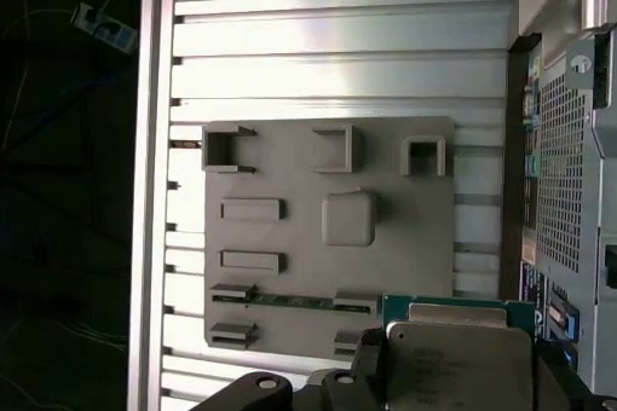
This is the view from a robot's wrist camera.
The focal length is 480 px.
**Question:** Can I get the width of the grey tray at pixel <293, 177> (millimetres)? No need to be exact.
**Answer:** 213

**Question:** So which is further, the desk at pixel <329, 32> or the computer case at pixel <565, 177>?
**Answer:** desk

